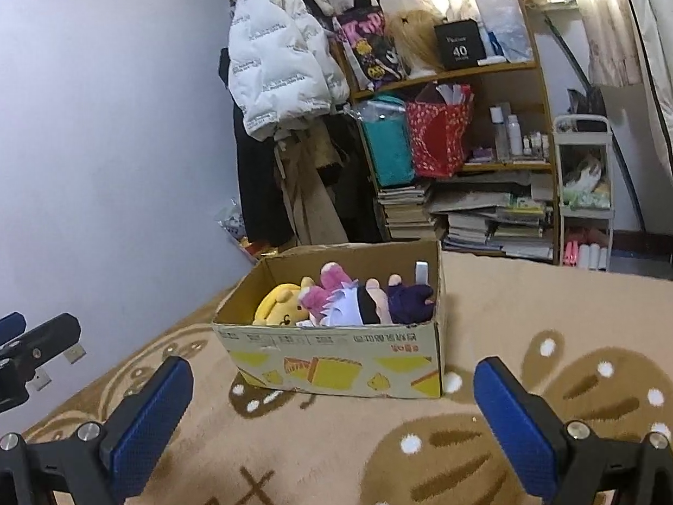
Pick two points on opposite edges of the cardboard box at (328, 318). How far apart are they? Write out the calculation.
True size ~ 18.5 cm
Opposite edges: (328, 246), (328, 394)
Size in the image = 394 - 246 = 148 px
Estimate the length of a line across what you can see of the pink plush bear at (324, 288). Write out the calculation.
True size ~ 6.2 cm
Opposite edges: (307, 309), (342, 268)
Size in the image = sqrt((342 - 307)**2 + (309 - 268)**2) = 54 px
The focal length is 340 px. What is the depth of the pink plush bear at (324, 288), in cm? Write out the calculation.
Depth = focal length * true size / size in the image = 340 * 6.2 / 54 = 39.0 cm
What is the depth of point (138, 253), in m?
1.190
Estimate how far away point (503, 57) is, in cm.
78.8
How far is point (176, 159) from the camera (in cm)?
125.6
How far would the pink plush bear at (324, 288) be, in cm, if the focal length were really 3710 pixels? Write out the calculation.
Depth = focal length * true size / size in the image = 3710 * 6.2 / 54 = 426.0 cm
